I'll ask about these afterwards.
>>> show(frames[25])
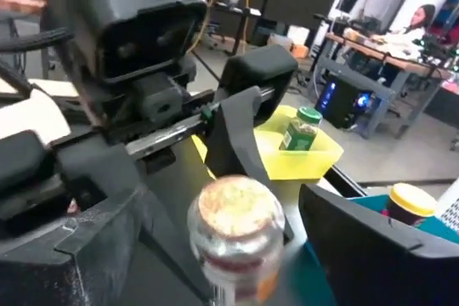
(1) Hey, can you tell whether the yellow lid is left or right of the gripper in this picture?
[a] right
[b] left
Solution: [a]
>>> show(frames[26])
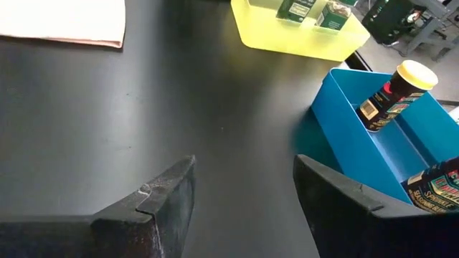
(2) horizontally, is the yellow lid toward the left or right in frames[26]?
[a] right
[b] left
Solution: [a]
